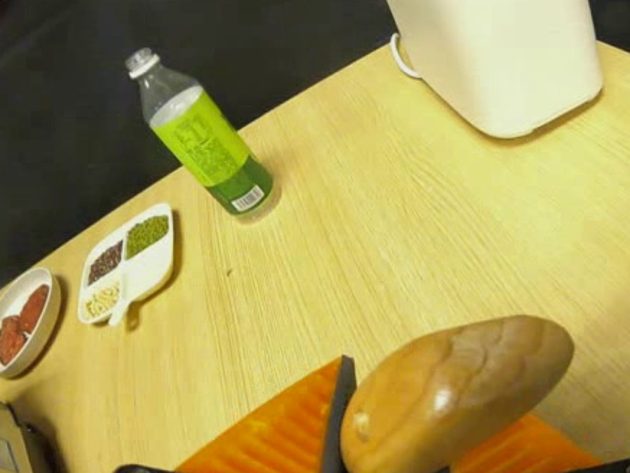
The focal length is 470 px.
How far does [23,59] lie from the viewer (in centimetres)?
52.7

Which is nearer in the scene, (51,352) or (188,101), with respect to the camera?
(188,101)

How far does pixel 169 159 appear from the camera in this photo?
697 mm

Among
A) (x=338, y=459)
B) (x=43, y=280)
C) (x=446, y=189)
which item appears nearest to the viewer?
(x=338, y=459)

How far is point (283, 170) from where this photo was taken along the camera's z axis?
0.513 metres

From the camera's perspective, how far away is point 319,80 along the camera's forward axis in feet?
2.168

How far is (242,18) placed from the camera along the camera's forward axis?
568 millimetres

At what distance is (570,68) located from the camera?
11.21 inches

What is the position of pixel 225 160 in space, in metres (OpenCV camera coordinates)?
(-0.085, -0.078, 0.424)

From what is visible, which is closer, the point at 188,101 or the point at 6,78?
the point at 188,101

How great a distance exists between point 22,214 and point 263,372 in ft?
1.998

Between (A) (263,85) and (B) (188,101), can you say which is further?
(A) (263,85)

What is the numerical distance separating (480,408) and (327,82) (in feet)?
1.944

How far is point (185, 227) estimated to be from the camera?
54.4 cm

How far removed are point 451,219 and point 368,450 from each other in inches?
10.41

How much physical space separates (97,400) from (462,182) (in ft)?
1.406

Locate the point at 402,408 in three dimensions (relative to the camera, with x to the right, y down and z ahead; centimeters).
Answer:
(1.9, 4.7, 10.0)

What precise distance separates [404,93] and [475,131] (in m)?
0.137

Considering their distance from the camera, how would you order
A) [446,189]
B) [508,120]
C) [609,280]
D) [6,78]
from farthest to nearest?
[6,78] → [446,189] → [508,120] → [609,280]

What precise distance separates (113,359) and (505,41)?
491 millimetres

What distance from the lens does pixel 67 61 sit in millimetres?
549

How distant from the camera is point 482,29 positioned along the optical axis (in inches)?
10.33

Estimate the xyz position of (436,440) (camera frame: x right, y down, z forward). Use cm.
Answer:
(2.5, 5.4, 9.4)
